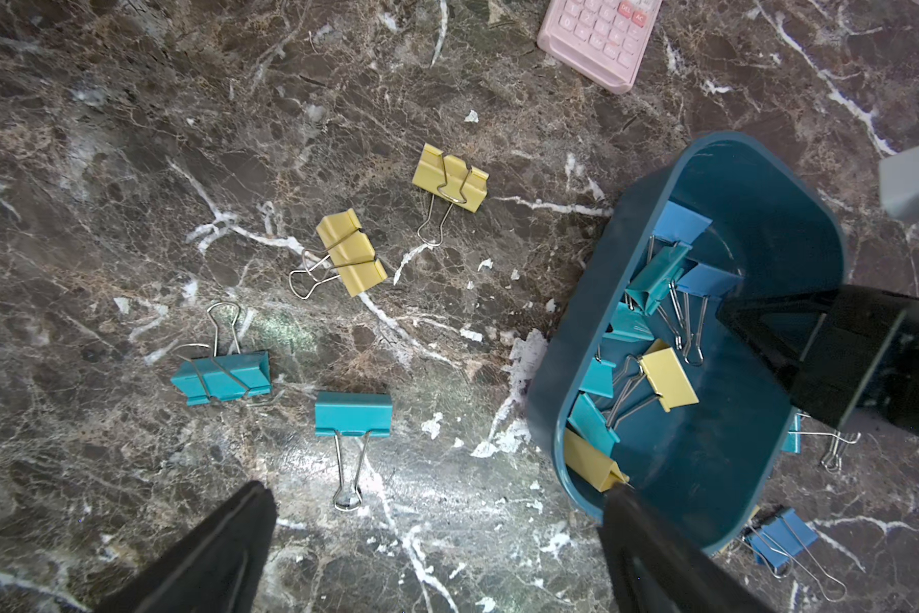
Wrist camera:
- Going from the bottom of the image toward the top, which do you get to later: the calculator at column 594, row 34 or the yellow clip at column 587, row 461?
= the calculator
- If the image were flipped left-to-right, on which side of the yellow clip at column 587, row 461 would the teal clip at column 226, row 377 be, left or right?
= right
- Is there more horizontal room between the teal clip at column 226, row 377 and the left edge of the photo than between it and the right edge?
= no
